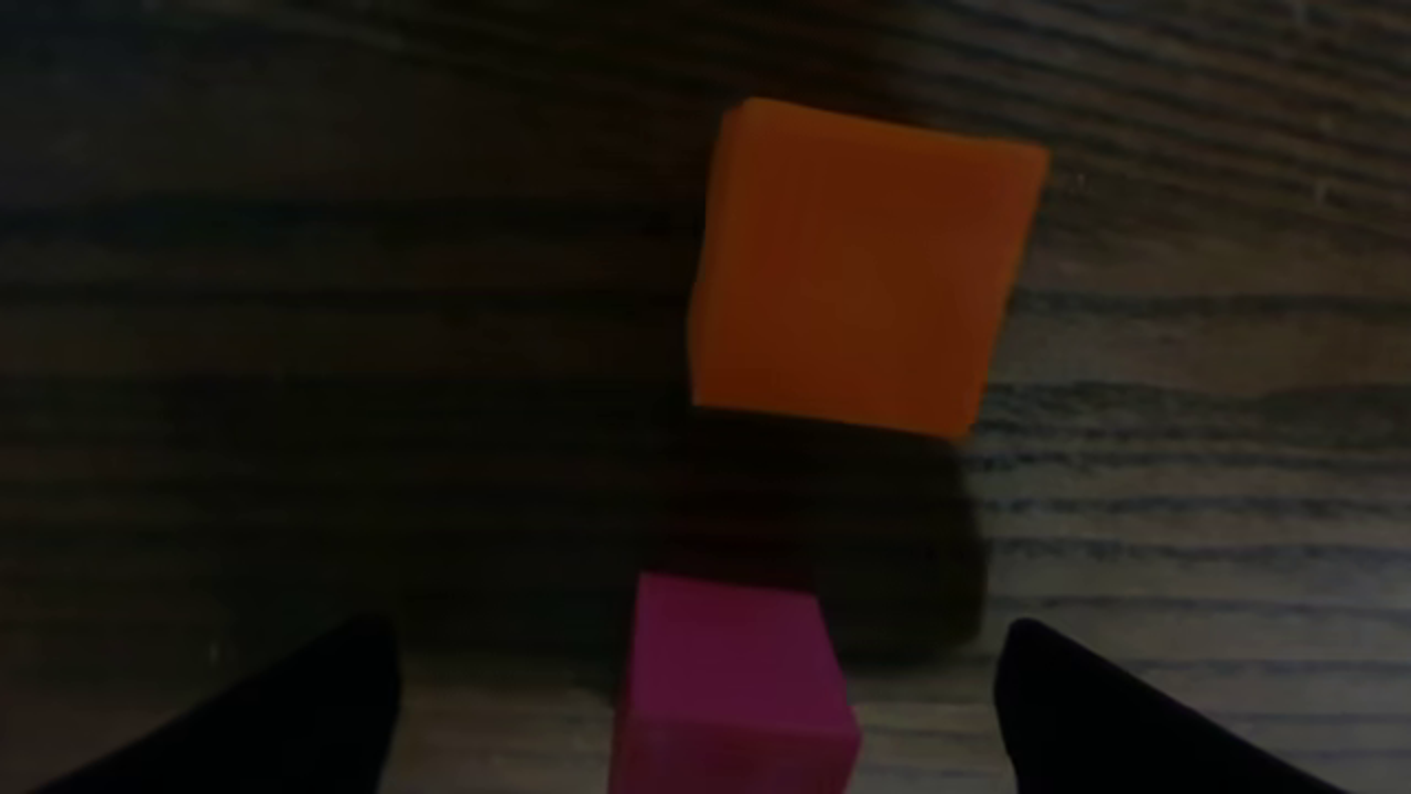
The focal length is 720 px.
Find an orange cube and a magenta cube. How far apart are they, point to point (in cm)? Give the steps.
Orange cube: pixel (869, 212), depth ≈ 5.9 cm
Magenta cube: pixel (737, 724), depth ≈ 7.8 cm
Gap in the image plane ≈ 5.2 cm
Depth gap = 7.8 - 5.9 = 1.9 cm
Straight-line distance = sqrt(gap in the image plane^2 + depth gap^2) = sqrt(5.2^2 + 1.9^2) = 5.5 cm
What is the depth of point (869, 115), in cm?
8.2
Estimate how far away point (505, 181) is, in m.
0.083
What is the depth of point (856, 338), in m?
0.062
